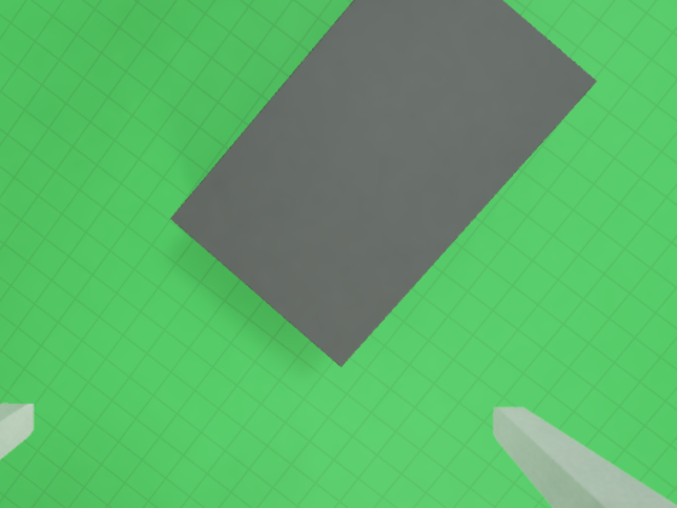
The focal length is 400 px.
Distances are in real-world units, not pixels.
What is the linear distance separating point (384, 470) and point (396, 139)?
0.689 ft

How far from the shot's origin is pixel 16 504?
0.262 m

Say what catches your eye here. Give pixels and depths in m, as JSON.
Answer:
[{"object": "box", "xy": [382, 147], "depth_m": 0.199}]

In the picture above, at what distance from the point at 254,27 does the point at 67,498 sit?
33.5cm

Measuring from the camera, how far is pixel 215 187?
0.197 meters

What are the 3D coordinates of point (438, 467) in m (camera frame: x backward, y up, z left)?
(-0.273, -0.137, -0.063)

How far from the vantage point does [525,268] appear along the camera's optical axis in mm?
263

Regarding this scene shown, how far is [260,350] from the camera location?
26.0 cm

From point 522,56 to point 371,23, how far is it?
76 millimetres

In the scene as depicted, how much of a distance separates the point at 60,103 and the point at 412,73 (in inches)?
8.70

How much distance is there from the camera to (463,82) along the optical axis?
0.650ft

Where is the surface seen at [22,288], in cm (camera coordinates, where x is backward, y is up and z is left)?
(-24.8, -2.3, 21.1)

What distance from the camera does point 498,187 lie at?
20.4 centimetres

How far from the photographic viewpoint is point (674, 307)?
27.0cm

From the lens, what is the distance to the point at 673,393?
27.5cm
